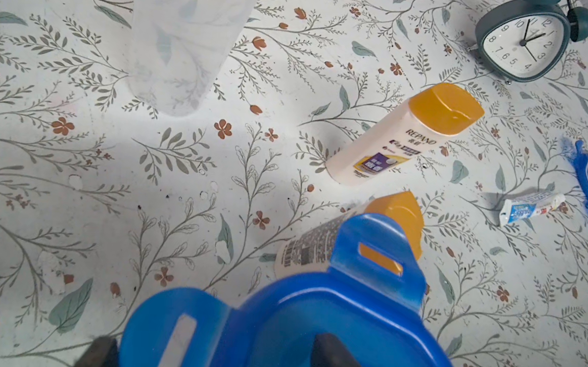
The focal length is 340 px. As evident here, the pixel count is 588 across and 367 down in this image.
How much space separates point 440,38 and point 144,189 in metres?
0.41

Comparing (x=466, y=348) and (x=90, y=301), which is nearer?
(x=90, y=301)

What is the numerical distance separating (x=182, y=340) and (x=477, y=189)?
37.9cm

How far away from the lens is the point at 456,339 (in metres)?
0.32

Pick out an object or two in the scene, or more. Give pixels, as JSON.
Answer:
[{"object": "blue tabbed lid", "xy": [287, 319]}]

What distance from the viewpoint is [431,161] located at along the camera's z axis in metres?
0.39

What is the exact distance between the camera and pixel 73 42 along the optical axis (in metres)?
0.24

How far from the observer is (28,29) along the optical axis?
0.23m

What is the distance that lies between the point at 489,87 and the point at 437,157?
0.517ft

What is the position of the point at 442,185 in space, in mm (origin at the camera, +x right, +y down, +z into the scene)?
(141, 0, 379)

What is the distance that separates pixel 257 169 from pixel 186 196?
0.07 metres

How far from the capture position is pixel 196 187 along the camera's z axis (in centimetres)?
25.4

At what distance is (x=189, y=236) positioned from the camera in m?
0.24

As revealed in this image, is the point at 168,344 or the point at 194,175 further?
the point at 194,175

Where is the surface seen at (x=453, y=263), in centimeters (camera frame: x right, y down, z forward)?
(13.7, 6.6, 35.1)

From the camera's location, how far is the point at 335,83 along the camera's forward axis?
0.36m

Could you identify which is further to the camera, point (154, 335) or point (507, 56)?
point (507, 56)

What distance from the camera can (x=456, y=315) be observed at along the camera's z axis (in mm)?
333
